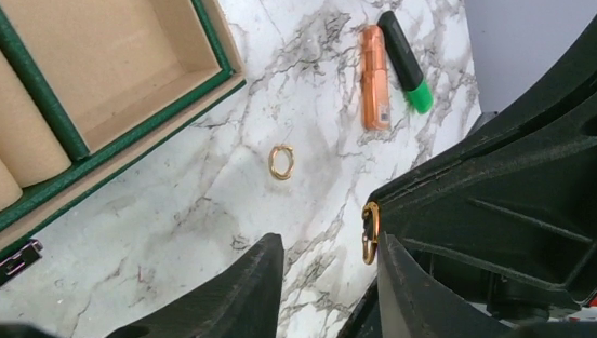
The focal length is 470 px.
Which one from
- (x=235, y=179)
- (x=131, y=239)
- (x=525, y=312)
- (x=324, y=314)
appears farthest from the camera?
(x=525, y=312)

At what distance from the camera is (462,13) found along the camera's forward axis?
587mm

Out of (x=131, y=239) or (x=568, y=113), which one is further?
(x=131, y=239)

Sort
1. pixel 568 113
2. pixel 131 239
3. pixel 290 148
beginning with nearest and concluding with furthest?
pixel 568 113, pixel 131 239, pixel 290 148

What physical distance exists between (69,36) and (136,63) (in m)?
0.024

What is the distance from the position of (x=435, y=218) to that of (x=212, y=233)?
0.138m

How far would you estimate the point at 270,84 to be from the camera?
0.969 ft

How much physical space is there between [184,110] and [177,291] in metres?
0.110

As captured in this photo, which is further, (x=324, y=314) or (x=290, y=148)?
(x=324, y=314)

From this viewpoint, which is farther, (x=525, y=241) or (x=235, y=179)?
(x=235, y=179)

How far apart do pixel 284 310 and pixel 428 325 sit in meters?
0.244

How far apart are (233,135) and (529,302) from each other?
0.297 metres

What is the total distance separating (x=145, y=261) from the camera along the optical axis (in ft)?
0.740

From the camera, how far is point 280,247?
13.8 cm

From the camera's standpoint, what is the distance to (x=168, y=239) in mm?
235

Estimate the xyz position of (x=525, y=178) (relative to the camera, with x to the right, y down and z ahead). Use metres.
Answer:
(0.076, 0.003, 0.150)

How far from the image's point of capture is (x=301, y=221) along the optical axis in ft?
1.044

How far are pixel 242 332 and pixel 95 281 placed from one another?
0.148m

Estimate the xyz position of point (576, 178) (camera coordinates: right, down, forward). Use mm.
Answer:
(95, 3, 149)

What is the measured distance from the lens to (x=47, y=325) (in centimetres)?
19.1

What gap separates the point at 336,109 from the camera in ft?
1.164

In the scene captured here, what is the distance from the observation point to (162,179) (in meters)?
0.233

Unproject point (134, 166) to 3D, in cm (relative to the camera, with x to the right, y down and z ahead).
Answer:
(-7.3, -0.1, 22.2)
